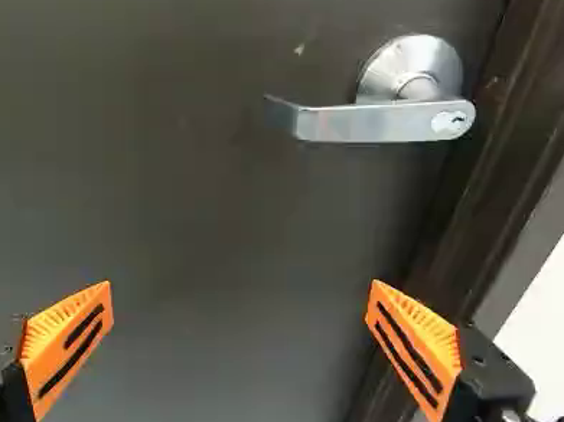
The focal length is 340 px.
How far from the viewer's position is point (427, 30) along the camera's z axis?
0.936ft

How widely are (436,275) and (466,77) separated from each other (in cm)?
19.2

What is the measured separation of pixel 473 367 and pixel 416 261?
292 mm

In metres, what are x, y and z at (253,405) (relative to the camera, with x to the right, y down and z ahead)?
(-0.047, 0.301, 0.530)

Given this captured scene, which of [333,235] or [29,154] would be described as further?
[333,235]

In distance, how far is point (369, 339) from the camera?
488 millimetres

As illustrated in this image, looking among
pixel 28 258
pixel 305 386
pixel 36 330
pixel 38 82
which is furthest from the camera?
pixel 305 386

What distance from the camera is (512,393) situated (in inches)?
4.65

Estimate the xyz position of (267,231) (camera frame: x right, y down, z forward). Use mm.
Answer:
(-17, 21, 358)

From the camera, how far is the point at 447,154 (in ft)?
1.147

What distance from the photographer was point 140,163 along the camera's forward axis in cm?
29.3

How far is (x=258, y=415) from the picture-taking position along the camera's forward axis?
1.799 feet

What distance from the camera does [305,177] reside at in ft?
1.093

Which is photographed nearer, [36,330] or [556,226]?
[36,330]

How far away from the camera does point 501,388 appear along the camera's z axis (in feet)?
0.392

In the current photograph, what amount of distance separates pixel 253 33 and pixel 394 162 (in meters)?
0.174

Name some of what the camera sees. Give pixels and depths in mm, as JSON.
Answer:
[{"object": "lever handle", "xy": [378, 121], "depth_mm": 242}]

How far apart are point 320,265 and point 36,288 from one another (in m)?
0.316
